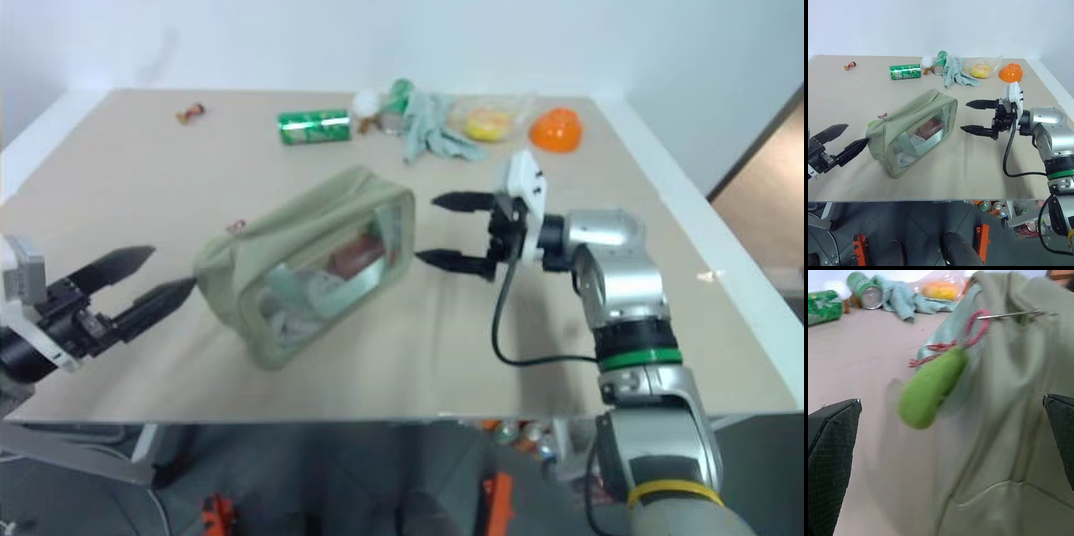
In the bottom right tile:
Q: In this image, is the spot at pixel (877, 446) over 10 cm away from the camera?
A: yes
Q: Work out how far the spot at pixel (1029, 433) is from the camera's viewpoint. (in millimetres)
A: about 121 mm
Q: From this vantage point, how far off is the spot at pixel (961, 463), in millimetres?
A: about 129 mm
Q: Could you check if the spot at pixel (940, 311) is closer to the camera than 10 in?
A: no
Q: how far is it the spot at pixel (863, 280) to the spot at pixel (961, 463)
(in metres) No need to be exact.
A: about 0.58 m
